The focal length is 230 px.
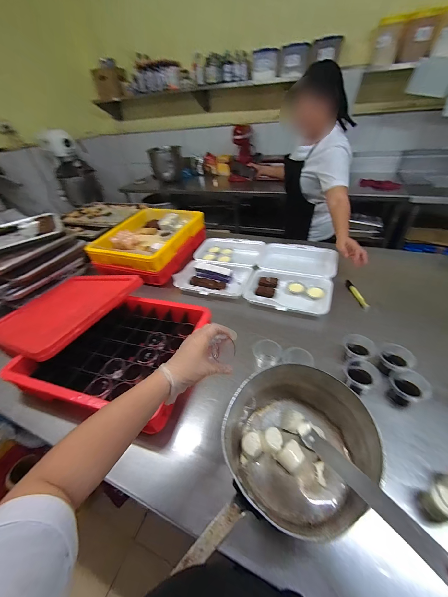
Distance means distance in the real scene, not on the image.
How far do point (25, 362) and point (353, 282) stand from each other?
1053mm

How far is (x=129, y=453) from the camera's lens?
480mm

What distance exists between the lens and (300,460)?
1.419 feet

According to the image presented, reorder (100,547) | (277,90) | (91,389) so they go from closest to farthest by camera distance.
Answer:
(91,389), (100,547), (277,90)

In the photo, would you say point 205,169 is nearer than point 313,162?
No

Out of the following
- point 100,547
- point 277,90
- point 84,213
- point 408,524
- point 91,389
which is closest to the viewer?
point 408,524

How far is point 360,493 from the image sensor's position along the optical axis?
298 millimetres

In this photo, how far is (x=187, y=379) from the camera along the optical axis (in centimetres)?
38.4

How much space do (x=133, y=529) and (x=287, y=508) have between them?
105.9 cm

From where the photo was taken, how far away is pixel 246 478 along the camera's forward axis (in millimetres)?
430

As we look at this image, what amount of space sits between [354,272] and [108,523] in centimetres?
147.9

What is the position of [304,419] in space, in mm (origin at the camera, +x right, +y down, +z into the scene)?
(172, 258, 498)

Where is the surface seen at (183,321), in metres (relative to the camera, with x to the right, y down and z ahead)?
(-0.123, 0.069, 0.712)

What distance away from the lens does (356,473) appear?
1.021 feet

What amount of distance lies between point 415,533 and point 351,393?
0.195m

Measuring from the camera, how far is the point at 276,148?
7.113 ft

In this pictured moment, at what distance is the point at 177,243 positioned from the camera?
1.028 meters

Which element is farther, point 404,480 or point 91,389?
point 91,389

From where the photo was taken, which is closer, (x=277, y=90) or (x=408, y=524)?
(x=408, y=524)

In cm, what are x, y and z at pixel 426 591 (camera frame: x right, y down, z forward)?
(28.3, 40.9, 32.7)

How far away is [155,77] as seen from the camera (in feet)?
6.968

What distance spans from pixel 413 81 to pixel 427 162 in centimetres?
69.2

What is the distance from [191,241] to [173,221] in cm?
15.4
